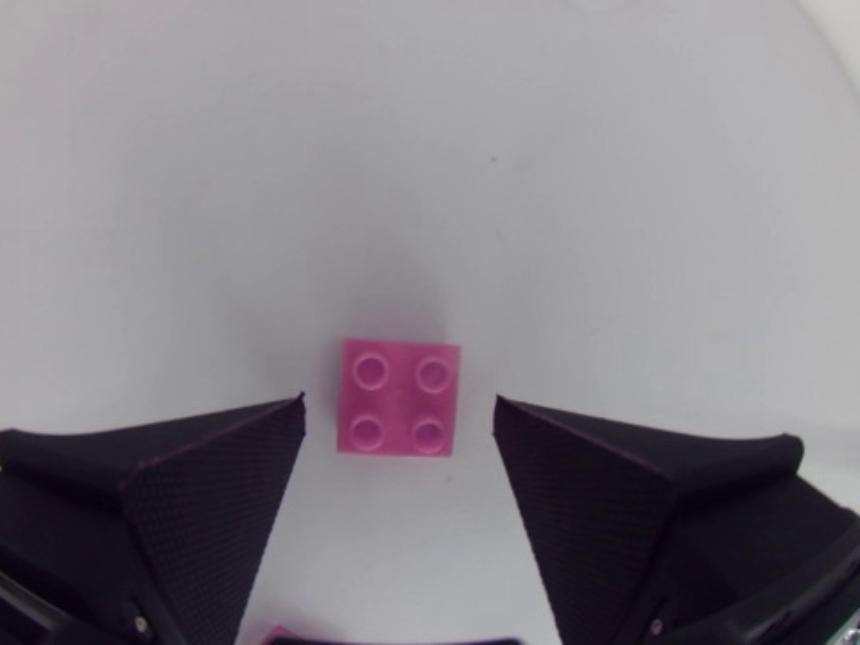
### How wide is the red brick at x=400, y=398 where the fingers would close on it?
Close to 1.2 in.

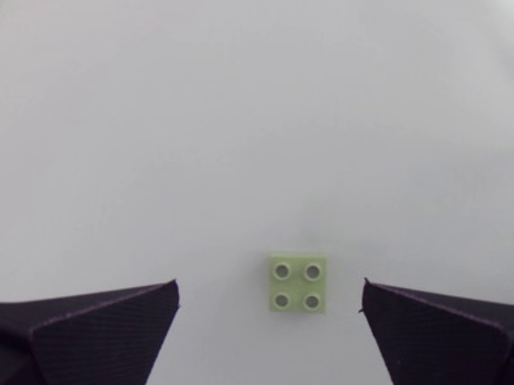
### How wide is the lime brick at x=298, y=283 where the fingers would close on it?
Close to 1.2 in.

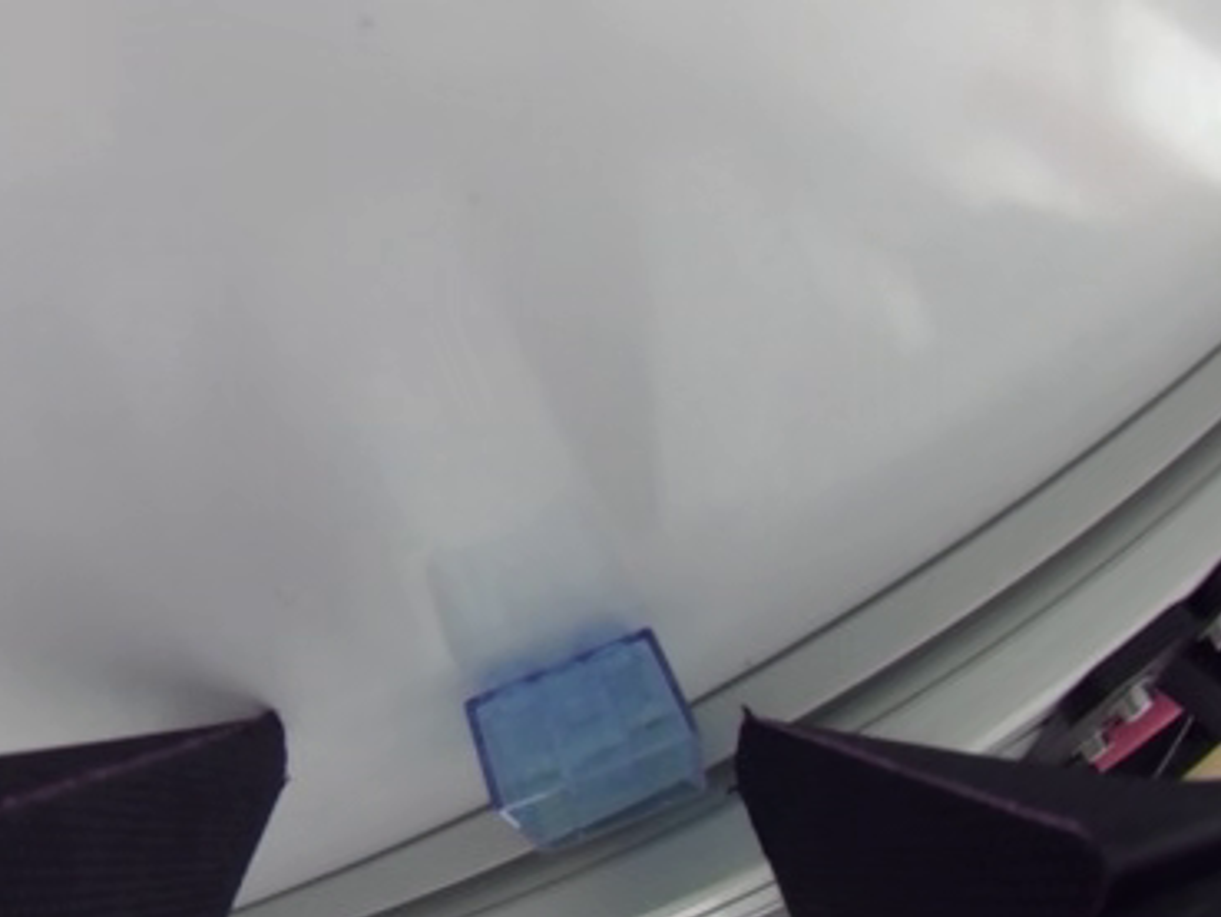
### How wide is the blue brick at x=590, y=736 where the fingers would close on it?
Close to 1.3 in.

